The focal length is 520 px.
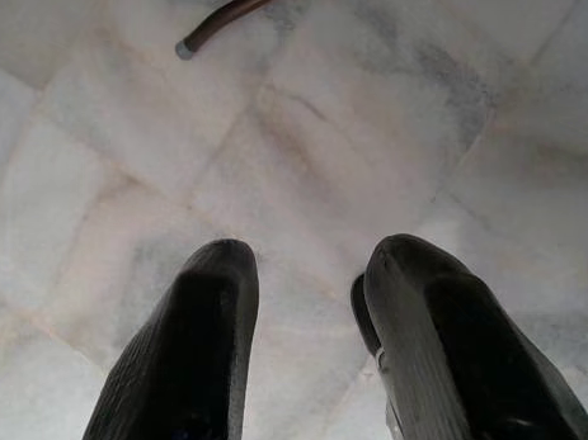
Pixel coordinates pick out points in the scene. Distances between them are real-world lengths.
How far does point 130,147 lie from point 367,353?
16.69 inches

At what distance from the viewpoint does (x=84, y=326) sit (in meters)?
0.712

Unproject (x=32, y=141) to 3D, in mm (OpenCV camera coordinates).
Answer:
(-380, -115, 741)

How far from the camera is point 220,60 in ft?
2.331

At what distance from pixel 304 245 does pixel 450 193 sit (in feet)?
0.647

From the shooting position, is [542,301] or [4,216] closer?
[542,301]

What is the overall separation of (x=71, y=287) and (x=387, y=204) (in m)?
0.448

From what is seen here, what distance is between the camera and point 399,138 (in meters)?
0.677

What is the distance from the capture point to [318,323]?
67.1 cm

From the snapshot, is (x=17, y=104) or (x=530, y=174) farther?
(x=17, y=104)

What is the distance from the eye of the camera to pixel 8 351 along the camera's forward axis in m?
0.724

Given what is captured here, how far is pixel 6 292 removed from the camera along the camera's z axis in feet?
2.391

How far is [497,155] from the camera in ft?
2.176

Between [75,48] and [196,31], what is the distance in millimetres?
211

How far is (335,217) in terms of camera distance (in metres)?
0.679

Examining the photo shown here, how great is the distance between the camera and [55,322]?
2.354 feet

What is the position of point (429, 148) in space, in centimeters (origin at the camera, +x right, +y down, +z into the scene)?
(17.4, -9.1, 67.2)

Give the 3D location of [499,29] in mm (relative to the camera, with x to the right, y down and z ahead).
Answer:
(263, -244, 672)

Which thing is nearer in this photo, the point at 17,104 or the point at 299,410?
the point at 299,410

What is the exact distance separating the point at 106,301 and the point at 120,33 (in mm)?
382

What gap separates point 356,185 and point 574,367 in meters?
0.347
